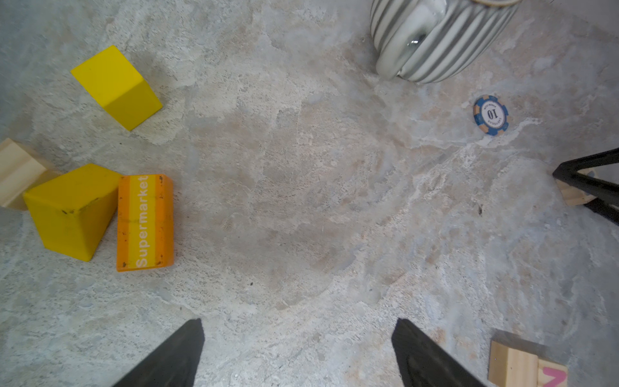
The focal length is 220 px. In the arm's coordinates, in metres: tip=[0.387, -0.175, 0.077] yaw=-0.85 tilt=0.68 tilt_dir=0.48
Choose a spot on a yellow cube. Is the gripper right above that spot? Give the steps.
Yellow cube: pixel (115, 87)
Where the gripper would land: (279, 297)
Offset right in the image: about -0.110 m
Offset up in the image: about 0.128 m
Image right, in the arm's axes = (cos(yaw), sin(yaw)) = (cos(-0.85), sin(-0.85)) = (0.660, -0.751)
Image up, in the arm's axes = (-sin(yaw), cos(yaw)) = (0.751, 0.660)
Move = offset right * image right + offset up * image up = -0.110 * (0.660, -0.751) + 0.128 * (0.751, 0.660) = (0.024, 0.167) m
Goal = tip + move = (0.387, -0.175) + (0.024, 0.167) = (0.411, -0.008) m
Length of the move = sqrt(0.024^2 + 0.167^2) = 0.169 m
Lined up (within 0.02 m)? 0.169 >= 0.02, so no
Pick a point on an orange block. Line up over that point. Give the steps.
Orange block: pixel (144, 221)
Where the gripper would land: (279, 297)
Offset right in the image: about -0.090 m
Offset up in the image: about 0.050 m
Image right, in the arm's axes = (cos(yaw), sin(yaw)) = (cos(-0.85), sin(-0.85)) = (0.660, -0.751)
Image up, in the arm's axes = (-sin(yaw), cos(yaw)) = (0.751, 0.660)
Move = offset right * image right + offset up * image up = -0.090 * (0.660, -0.751) + 0.050 * (0.751, 0.660) = (-0.022, 0.101) m
Goal = tip + move = (0.387, -0.175) + (-0.022, 0.101) = (0.365, -0.074) m
Length of the move = sqrt((-0.022)^2 + 0.101^2) = 0.103 m
Lined up to begin with (within 0.02 m)? 0.103 >= 0.02, so no
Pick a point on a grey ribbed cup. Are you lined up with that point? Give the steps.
Grey ribbed cup: pixel (442, 39)
Where the gripper would land: (279, 297)
Offset right in the image: about 0.104 m
Offset up in the image: about 0.165 m
Image right, in the arm's axes = (cos(yaw), sin(yaw)) = (cos(-0.85), sin(-0.85)) = (0.660, -0.751)
Image up, in the arm's axes = (-sin(yaw), cos(yaw)) = (0.751, 0.660)
Move = offset right * image right + offset up * image up = 0.104 * (0.660, -0.751) + 0.165 * (0.751, 0.660) = (0.193, 0.031) m
Goal = tip + move = (0.387, -0.175) + (0.193, 0.031) = (0.580, -0.144) m
Length of the move = sqrt(0.193^2 + 0.031^2) = 0.195 m
Lined up (within 0.02 m)? 0.195 >= 0.02, so no
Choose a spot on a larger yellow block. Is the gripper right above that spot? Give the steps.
Larger yellow block: pixel (72, 211)
Where the gripper would land: (279, 297)
Offset right in the image: about -0.123 m
Offset up in the image: about 0.054 m
Image right, in the arm's axes = (cos(yaw), sin(yaw)) = (cos(-0.85), sin(-0.85)) = (0.660, -0.751)
Image up, in the arm's axes = (-sin(yaw), cos(yaw)) = (0.751, 0.660)
Move = offset right * image right + offset up * image up = -0.123 * (0.660, -0.751) + 0.054 * (0.751, 0.660) = (-0.041, 0.128) m
Goal = tip + move = (0.387, -0.175) + (-0.041, 0.128) = (0.346, -0.047) m
Length of the move = sqrt((-0.041)^2 + 0.128^2) = 0.134 m
Lined up (within 0.02 m)? 0.134 >= 0.02, so no
